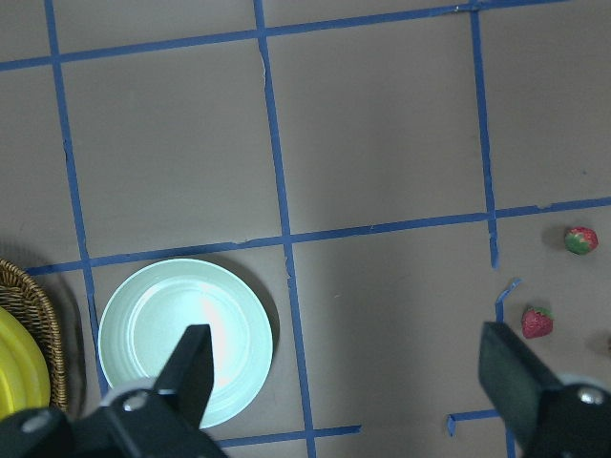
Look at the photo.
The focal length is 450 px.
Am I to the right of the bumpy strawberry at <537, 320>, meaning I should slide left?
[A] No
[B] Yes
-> [A] No
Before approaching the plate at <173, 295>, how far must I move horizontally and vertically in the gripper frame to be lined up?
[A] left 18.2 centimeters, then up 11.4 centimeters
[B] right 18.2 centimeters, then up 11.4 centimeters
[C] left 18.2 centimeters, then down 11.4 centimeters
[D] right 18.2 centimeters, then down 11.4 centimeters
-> [C] left 18.2 centimeters, then down 11.4 centimeters
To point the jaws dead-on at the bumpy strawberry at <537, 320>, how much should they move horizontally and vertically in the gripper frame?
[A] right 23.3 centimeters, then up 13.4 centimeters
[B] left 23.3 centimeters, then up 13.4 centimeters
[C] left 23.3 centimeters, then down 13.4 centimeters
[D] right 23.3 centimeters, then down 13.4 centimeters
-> [D] right 23.3 centimeters, then down 13.4 centimeters
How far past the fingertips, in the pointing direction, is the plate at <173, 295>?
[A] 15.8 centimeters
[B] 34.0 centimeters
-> [B] 34.0 centimeters
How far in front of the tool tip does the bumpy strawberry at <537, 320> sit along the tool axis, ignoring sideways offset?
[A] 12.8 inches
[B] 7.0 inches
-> [A] 12.8 inches
